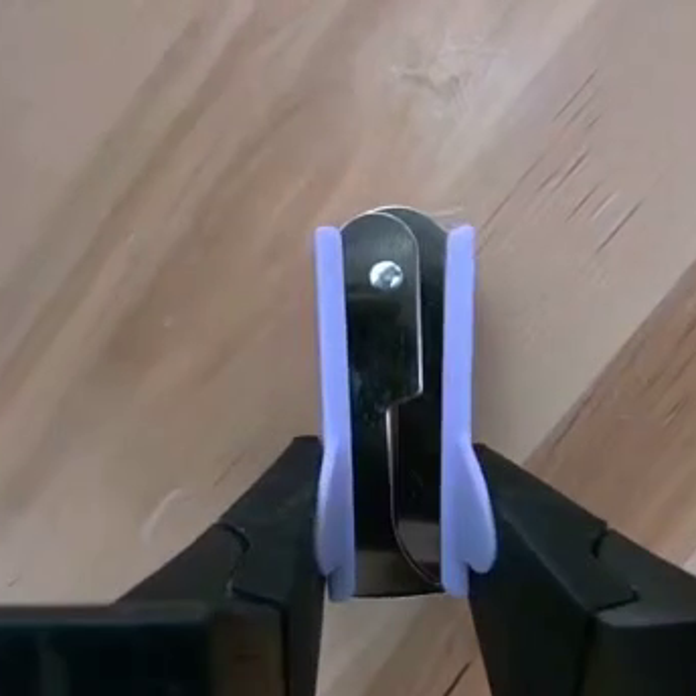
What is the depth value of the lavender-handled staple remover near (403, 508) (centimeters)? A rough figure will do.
9 cm
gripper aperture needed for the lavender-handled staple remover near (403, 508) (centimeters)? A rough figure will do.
2 cm
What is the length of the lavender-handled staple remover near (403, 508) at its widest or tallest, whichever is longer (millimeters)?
56 mm
